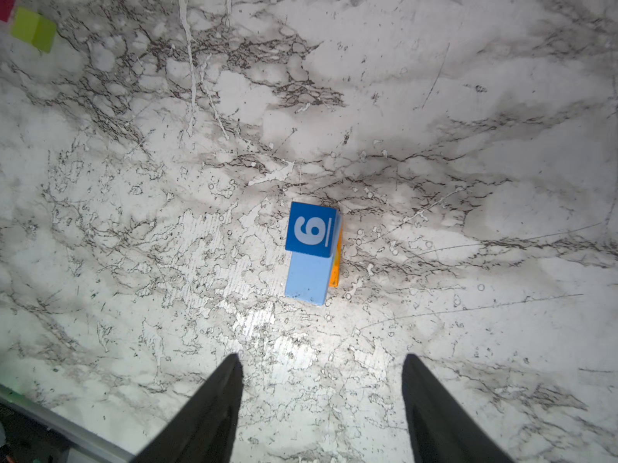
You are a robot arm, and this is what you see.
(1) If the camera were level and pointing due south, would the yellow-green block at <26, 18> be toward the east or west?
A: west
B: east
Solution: B
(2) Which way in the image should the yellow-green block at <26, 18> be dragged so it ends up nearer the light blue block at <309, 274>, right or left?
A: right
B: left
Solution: A
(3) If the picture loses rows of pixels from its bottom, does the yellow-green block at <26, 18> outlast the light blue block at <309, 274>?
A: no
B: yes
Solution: B
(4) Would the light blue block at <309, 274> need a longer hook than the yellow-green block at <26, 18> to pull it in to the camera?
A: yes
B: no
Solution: B
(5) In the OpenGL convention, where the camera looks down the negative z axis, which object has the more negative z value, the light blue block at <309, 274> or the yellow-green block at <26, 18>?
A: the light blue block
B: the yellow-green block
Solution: B
